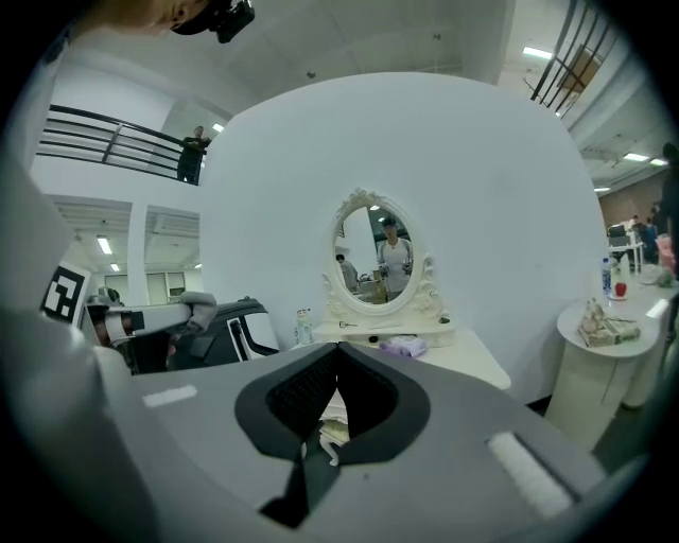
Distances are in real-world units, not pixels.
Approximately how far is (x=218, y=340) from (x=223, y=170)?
6.402ft

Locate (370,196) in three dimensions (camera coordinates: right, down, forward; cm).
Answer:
(16.7, -38.8, 81.9)

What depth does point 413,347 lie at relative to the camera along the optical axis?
22.86 inches

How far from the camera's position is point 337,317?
0.934 m

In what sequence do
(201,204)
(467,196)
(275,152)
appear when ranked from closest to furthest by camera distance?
(467,196) < (275,152) < (201,204)

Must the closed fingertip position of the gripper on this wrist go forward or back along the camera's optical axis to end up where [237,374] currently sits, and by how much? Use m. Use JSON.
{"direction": "back", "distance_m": 0.047}

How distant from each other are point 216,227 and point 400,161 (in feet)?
6.111

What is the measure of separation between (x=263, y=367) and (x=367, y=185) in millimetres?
956

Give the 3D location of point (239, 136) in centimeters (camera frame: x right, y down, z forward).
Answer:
(-120.8, -158.6, 141.0)

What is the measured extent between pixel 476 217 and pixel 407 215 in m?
0.358

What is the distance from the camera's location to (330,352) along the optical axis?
0.312 ft

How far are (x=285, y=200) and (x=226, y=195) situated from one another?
37.73 inches

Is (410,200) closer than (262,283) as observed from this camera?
Yes

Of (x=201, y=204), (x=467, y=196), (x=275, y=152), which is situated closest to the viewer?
(x=467, y=196)

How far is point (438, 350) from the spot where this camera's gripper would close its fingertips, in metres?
0.712

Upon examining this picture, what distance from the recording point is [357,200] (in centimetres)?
85.6

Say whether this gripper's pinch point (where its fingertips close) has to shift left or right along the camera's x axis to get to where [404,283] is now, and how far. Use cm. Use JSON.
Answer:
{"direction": "right", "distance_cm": 35.5}

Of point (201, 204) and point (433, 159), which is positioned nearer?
point (433, 159)

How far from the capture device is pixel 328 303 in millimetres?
956

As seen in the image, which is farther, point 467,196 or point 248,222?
point 248,222

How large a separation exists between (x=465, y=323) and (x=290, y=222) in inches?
47.75

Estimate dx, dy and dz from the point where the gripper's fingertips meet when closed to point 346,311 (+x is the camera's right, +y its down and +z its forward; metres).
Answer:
(0.044, 0.198, 0.808)

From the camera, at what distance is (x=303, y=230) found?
1.012 metres

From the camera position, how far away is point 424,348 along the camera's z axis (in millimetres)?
584

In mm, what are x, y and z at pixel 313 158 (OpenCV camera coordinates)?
(-183, -761, 979)

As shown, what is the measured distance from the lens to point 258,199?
1199 mm

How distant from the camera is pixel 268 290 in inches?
45.31
